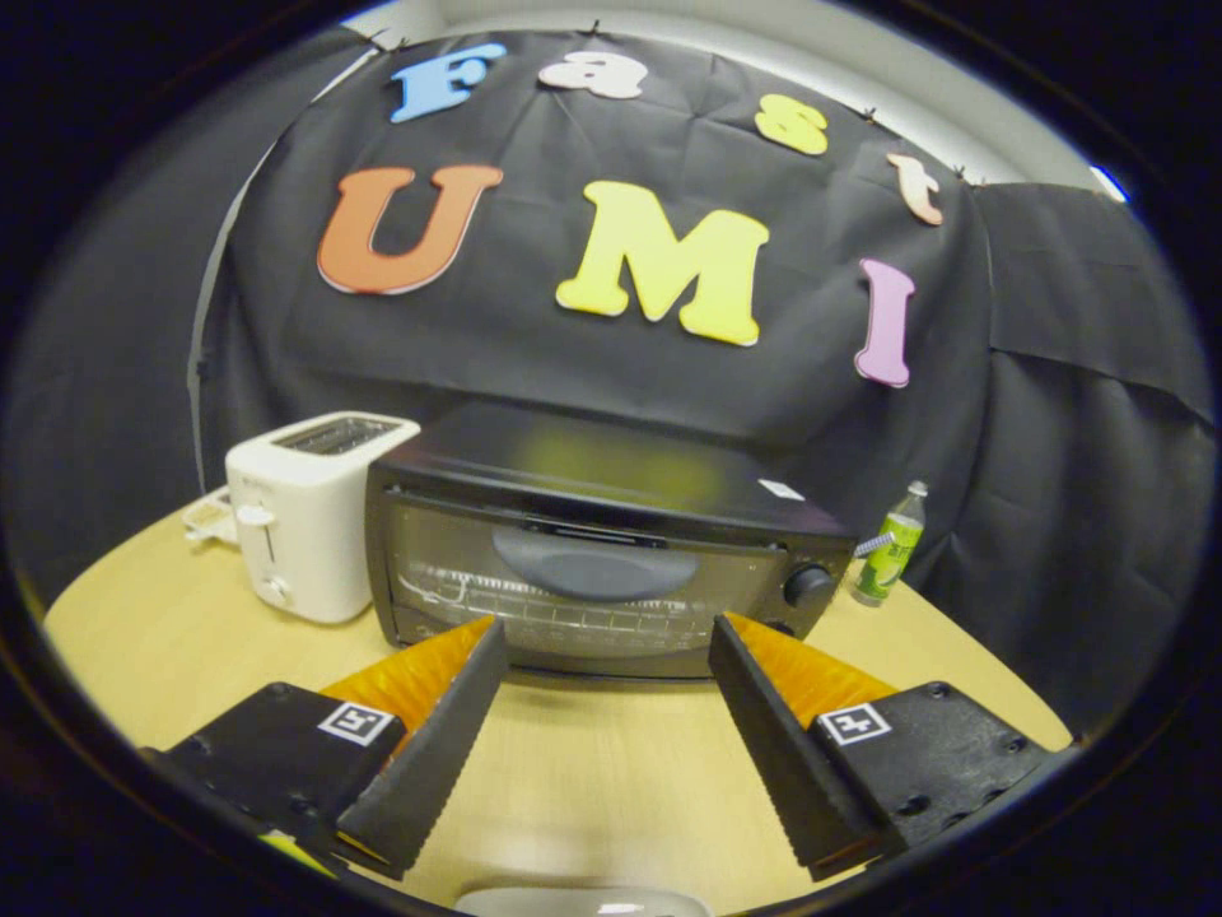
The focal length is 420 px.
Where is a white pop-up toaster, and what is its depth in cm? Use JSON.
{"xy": [308, 510], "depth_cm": 22.9}
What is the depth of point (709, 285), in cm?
64.9
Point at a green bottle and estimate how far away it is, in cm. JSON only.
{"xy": [896, 553], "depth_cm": 45.4}
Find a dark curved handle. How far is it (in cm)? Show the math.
Position in the image: (593, 564)
Edge pixels: (501, 559), (685, 584)
Apparent span = sqrt((685 - 501)^2 + (584 - 559)^2) = 186 px
Physical span: about 10.3 cm
Distance = focal length * physical span / apparent span = 420 * 10.3 / 186 = 23.3 cm
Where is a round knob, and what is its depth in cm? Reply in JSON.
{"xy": [807, 585], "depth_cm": 22.4}
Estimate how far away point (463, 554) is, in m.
0.212
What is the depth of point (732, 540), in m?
0.223
